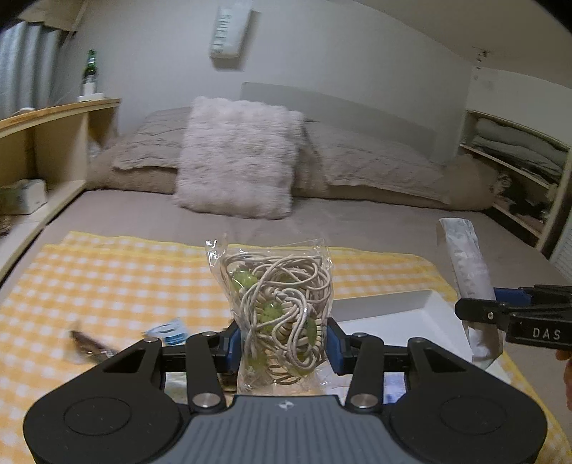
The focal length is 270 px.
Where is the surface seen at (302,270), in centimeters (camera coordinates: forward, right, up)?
(14.6, 0.9, -0.5)

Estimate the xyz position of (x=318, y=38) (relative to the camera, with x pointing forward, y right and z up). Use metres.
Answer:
(0.909, 0.152, 1.027)

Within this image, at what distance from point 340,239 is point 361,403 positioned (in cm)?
68.6

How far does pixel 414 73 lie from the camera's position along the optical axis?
107.5 centimetres

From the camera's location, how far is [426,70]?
1.070m

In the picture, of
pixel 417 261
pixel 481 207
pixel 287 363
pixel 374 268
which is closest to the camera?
pixel 287 363

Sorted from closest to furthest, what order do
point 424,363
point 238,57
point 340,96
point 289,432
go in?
point 289,432
point 424,363
point 238,57
point 340,96

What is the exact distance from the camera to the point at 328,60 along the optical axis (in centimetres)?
98.7

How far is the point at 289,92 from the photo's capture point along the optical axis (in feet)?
3.462

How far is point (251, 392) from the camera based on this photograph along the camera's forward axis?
0.429ft

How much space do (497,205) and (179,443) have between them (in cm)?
175.0

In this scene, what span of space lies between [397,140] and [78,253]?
1.527m

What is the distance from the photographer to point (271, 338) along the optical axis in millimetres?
131

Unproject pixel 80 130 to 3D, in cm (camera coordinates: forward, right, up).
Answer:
(62.0, -69.0, 43.9)

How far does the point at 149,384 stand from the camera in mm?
63

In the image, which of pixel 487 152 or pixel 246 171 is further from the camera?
pixel 487 152

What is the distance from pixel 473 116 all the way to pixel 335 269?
161.5 cm

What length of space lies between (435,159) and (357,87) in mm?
724

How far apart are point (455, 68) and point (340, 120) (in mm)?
928

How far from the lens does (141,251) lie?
20.56 inches

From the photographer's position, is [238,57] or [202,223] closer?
[202,223]

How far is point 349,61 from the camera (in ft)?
3.290
